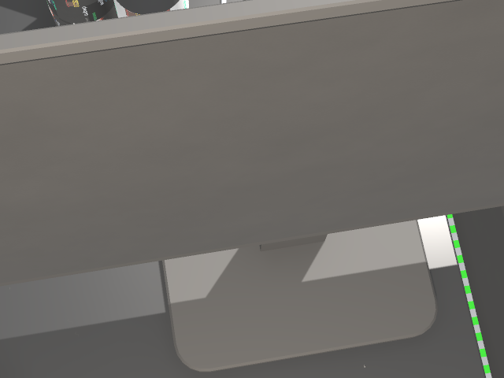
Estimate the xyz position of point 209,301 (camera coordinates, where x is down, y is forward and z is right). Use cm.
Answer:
(9.2, 69.9, -3.5)

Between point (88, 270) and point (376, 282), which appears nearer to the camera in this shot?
point (88, 270)

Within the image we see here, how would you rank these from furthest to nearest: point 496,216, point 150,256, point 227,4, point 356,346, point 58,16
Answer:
point 496,216, point 58,16, point 356,346, point 150,256, point 227,4

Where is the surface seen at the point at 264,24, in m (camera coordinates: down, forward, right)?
(-0.063, 0.325, 0.005)

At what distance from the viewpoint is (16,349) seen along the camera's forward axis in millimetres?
693

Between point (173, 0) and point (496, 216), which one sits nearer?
point (173, 0)

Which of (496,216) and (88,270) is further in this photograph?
(496,216)

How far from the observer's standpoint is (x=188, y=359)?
0.683 metres

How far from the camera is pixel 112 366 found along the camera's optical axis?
0.690 metres

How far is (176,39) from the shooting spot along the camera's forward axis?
0.324 m

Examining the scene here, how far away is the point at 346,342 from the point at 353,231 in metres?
0.093

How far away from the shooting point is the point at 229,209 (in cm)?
54.6

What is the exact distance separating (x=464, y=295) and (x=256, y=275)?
176mm

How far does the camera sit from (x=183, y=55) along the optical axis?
336mm

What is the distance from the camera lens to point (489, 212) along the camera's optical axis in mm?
1458

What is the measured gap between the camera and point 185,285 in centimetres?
70.2

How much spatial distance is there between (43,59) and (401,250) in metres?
0.456

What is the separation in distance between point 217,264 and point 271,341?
0.078 metres

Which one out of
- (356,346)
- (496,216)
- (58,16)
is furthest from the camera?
(496,216)

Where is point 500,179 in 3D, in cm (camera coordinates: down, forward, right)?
(-0.6, 58.9, 17.3)

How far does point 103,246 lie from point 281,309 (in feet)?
0.598

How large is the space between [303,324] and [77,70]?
40.9 centimetres

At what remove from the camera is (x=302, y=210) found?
1.898 feet
